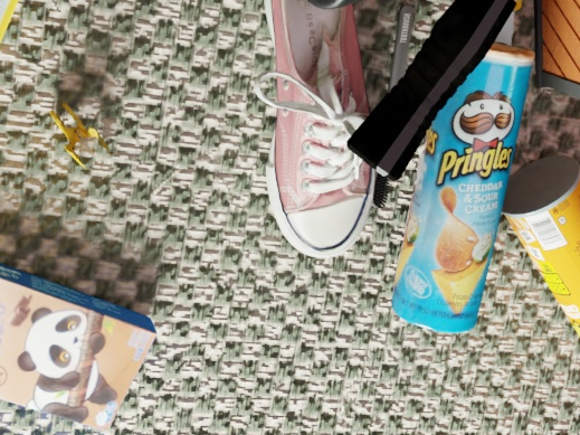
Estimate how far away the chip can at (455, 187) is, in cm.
81.7
